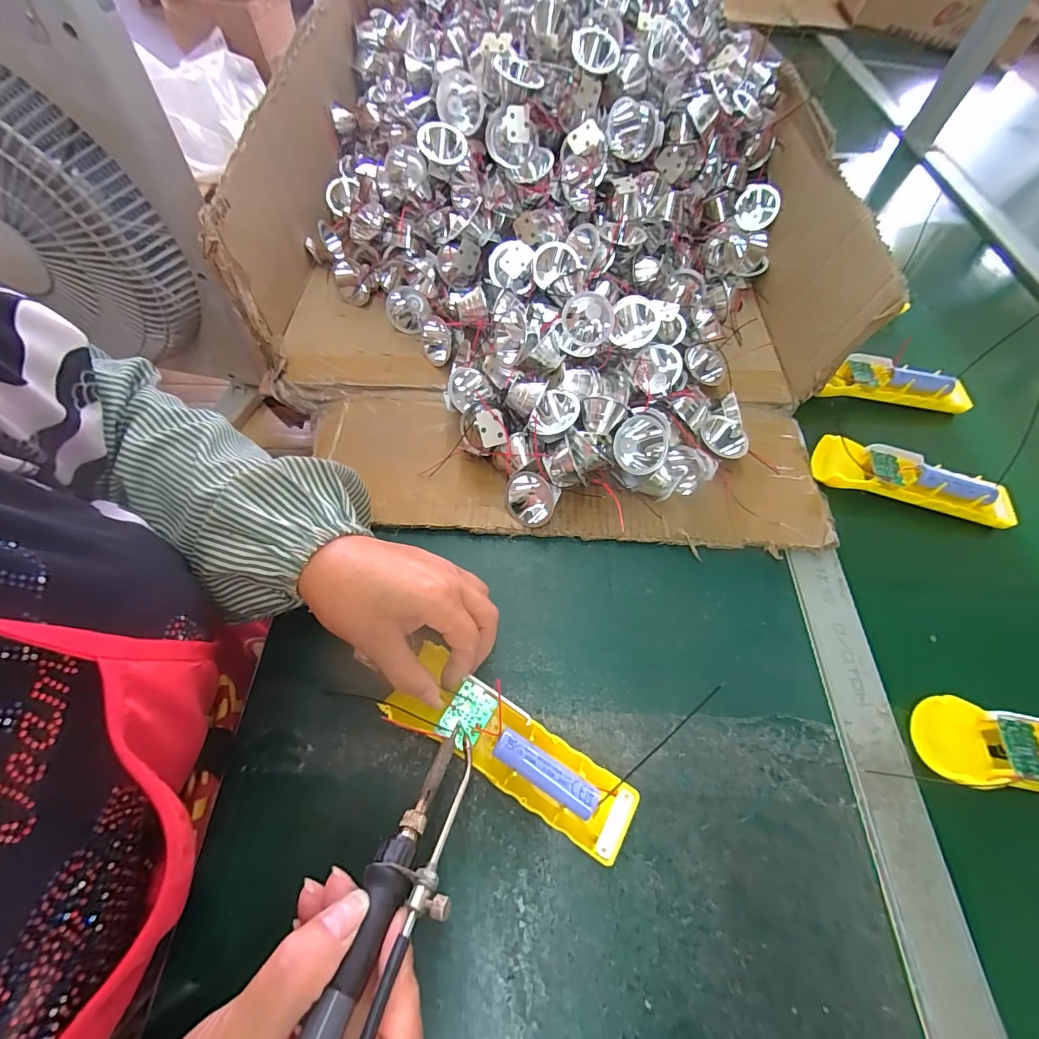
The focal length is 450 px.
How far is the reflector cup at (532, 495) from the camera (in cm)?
36.0
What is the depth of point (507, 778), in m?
0.262
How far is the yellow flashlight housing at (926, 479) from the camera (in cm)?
39.9
